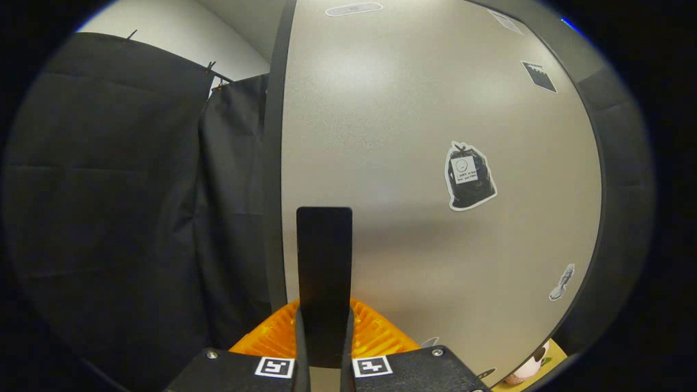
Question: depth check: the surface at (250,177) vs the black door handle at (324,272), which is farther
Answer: surface at (250,177)

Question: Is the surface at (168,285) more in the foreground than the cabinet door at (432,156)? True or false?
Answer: false

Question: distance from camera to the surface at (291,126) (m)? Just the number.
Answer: 0.155

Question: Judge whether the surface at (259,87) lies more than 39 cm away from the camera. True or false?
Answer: true

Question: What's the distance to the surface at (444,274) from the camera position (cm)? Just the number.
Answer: 14.4

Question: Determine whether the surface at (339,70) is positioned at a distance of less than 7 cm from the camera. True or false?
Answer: false

